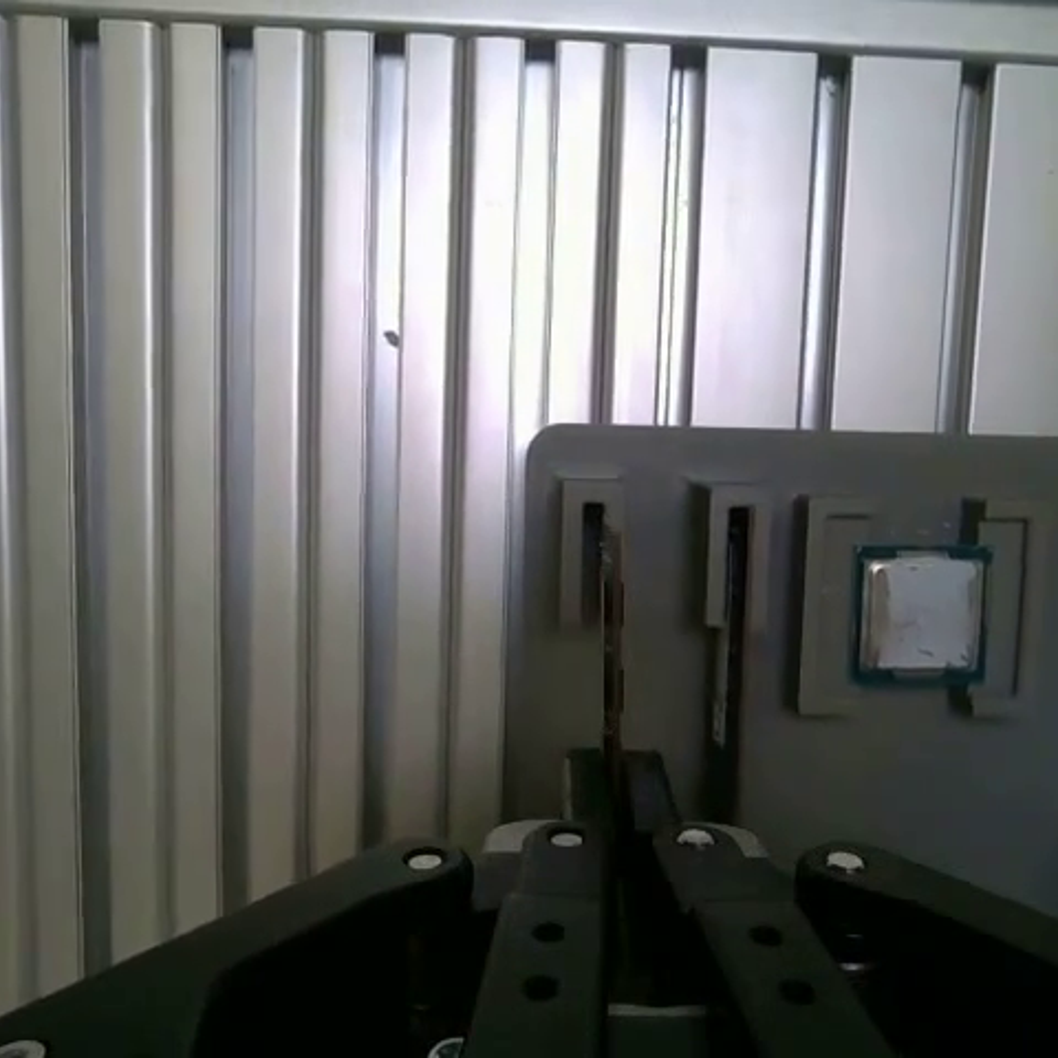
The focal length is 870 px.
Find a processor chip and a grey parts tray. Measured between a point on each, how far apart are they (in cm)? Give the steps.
Processor chip: pixel (922, 616), depth: about 22.5 cm
Grey parts tray: pixel (679, 472), depth: about 23.0 cm
Gap in the image plane: about 7.3 cm
Depth gap = 23.0 - 22.5 = 0.5 cm
Total distance = sqrt(gap in the image plane^2 + depth gap^2) = sqrt(7.3^2 + 0.5^2) = 7.3 cm
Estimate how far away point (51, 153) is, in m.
0.227
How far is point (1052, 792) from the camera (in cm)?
24.2
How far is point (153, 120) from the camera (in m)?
0.228
